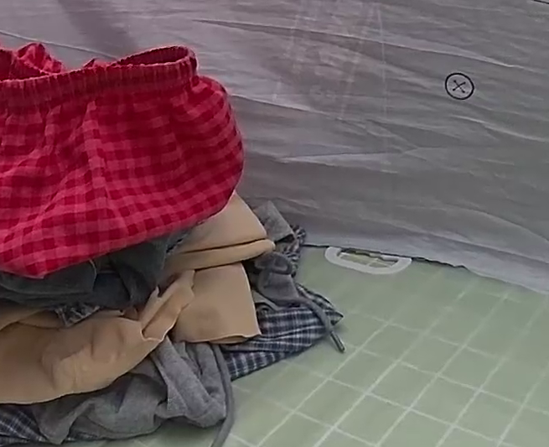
[request] Guess how far the surface at [463, 255] is from the lens.
[reply] 0.635 meters
[request] Find the red shorts and give the pixel.
[reply] [71, 165]
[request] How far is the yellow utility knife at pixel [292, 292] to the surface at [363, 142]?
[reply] No yellow utility knife in view, so I can't say.
